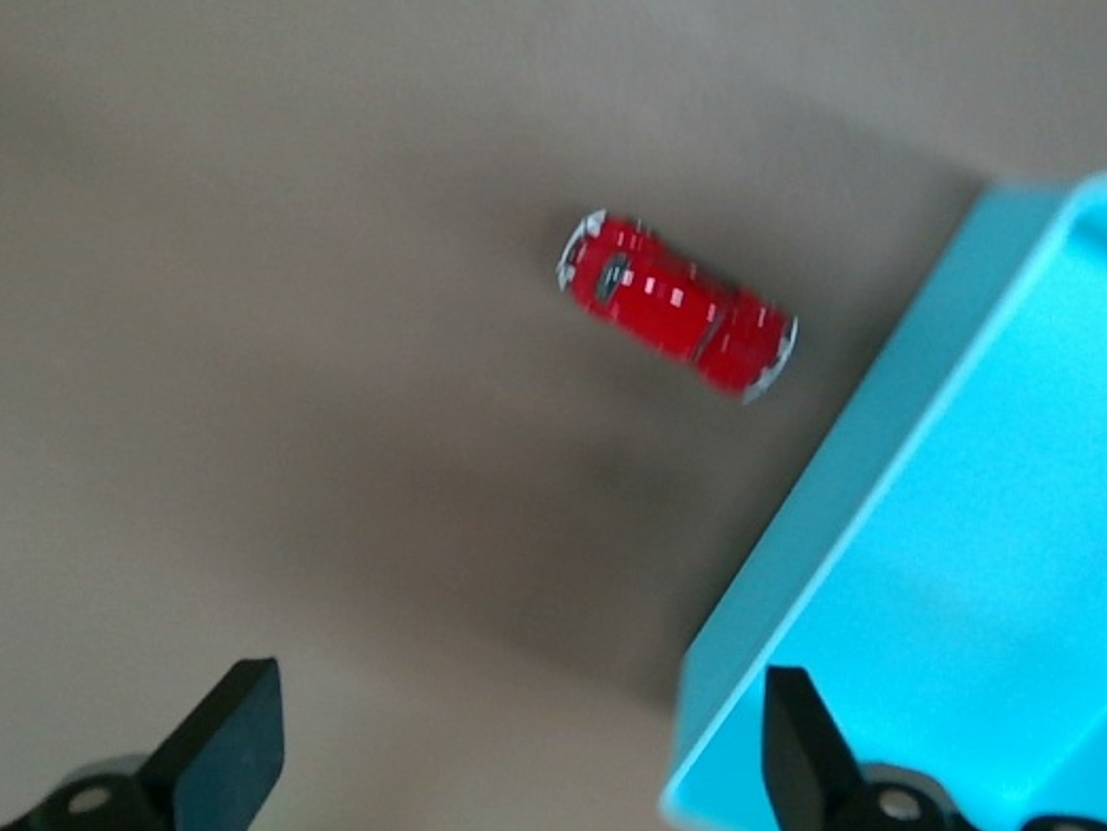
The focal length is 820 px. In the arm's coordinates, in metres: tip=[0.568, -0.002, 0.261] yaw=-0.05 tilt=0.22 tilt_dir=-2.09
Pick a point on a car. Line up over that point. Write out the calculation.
Car: at (618, 268)
Where the gripper would land: (610, 342)
Offset right in the image ≈ 0.005 m
Offset up in the image ≈ 0.043 m
Image right, in the arm's axes = (cos(yaw), sin(yaw)) = (cos(-0.05), sin(-0.05)) = (0.999, -0.050)
Image up, in the arm's axes = (-sin(yaw), cos(yaw)) = (0.050, 0.999)
Move = offset right · image right + offset up · image up = 0.005 · (0.999, -0.050) + 0.043 · (0.050, 0.999) = (0.007, 0.043) m
Target = tip + move = (0.568, -0.002) + (0.007, 0.043) = (0.575, 0.041) m
Length of the move = √(0.007² + 0.043²) = 0.044 m
Lined up before the move (within 0.02 m)? 0.044 ≥ 0.02, so no
